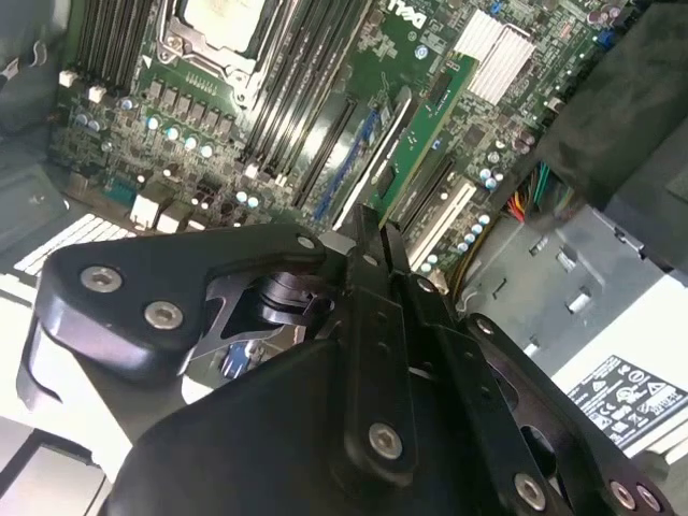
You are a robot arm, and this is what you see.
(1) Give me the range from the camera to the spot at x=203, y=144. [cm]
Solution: About 31.1 cm.
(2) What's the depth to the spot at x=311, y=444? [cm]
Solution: About 6.7 cm.
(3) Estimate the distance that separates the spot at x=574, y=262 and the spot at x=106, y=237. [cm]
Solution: About 29.9 cm.
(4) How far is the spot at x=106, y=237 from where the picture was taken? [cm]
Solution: About 29.5 cm.
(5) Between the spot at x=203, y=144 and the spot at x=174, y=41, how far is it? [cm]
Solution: About 6.9 cm.
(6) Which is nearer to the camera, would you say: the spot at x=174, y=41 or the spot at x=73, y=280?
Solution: The spot at x=73, y=280.
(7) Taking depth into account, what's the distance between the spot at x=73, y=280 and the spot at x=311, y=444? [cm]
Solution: About 4.8 cm.
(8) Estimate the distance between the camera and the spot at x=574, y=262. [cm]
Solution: About 23.3 cm.
